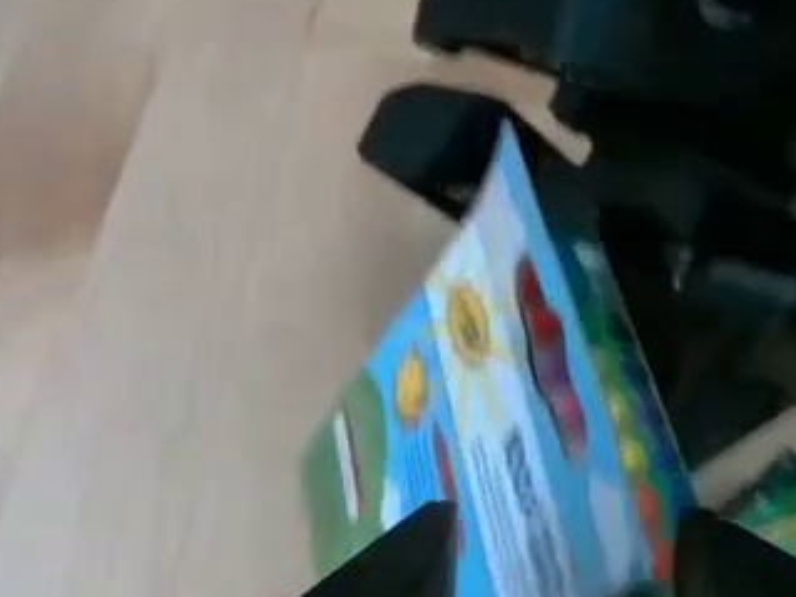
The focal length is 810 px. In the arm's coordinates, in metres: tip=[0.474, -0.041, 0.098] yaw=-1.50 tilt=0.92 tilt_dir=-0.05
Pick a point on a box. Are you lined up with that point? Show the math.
Box: at (498, 414)
Where the gripper would land if it went straight down: (547, 565)
Error right in the picture ≈ -0.007 m
Error up in the picture ≈ 0.026 m
Picture right, in the arm's axes = (cos(yaw), sin(yaw)) = (cos(-1.50), sin(-1.50)) = (0.071, -0.997)
Picture up, in the arm's axes = (-sin(yaw), cos(yaw)) = (0.997, 0.071)
Move = error right * picture right + error up * picture up = -0.007 * (0.071, -0.997) + 0.026 * (0.997, 0.071) = (0.025, 0.009) m
Goal = tip + move = (0.474, -0.041) + (0.025, 0.009) = (0.499, -0.032) m
Distance to move = sqrt(0.025^2 + 0.009^2) = 0.027 m
Lined up (within 0.02 m)? 0.027 >= 0.02, so no
